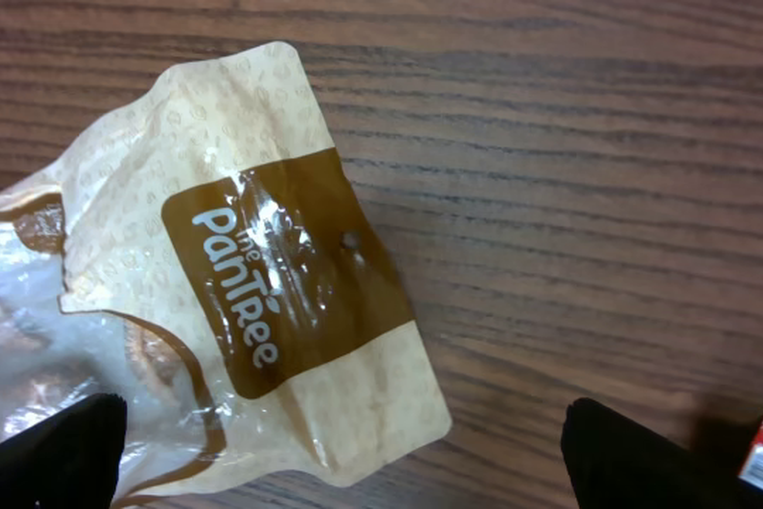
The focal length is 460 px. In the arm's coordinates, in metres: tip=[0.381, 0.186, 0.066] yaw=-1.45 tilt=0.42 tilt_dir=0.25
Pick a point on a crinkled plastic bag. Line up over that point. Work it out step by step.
Crinkled plastic bag: at (170, 277)
Spot straight below the gripper: (357, 353)
Gap right in the picture ≈ -0.060 m
Gap up in the picture ≈ 0.026 m
Picture right, in the arm's axes = (cos(yaw), sin(yaw)) = (cos(-1.45), sin(-1.45)) = (0.121, -0.993)
Picture up, in the arm's axes = (-sin(yaw), cos(yaw)) = (0.993, 0.121)
Move = gap right × picture right + gap up × picture up = -0.060 × (0.121, -0.993) + 0.026 × (0.993, 0.121) = (0.019, 0.063) m
New position = tip + move = (0.381, 0.186) + (0.019, 0.063) = (0.400, 0.249) m
Length of the move = √(0.019² + 0.063²) = 0.066 m
Already lined up (within 0.02 m)? 0.066 ≥ 0.02, so no
